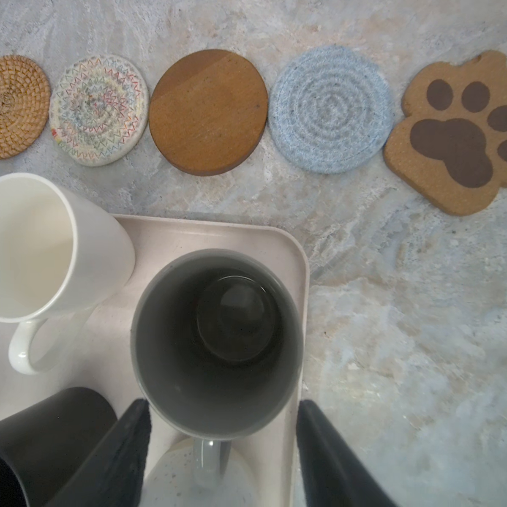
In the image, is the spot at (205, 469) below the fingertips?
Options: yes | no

yes

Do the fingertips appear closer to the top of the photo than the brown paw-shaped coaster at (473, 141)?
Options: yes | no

no

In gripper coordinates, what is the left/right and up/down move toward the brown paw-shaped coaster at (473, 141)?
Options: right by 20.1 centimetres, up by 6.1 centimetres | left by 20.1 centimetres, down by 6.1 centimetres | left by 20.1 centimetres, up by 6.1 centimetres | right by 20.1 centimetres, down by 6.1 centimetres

right by 20.1 centimetres, up by 6.1 centimetres

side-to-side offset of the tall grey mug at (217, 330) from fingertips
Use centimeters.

Left by 0.2 centimetres

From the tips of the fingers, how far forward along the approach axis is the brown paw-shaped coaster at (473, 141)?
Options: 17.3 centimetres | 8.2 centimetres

17.3 centimetres

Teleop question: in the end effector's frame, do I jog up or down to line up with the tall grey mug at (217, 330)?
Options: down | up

down

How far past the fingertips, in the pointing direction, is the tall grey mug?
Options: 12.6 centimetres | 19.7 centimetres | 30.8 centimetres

12.6 centimetres

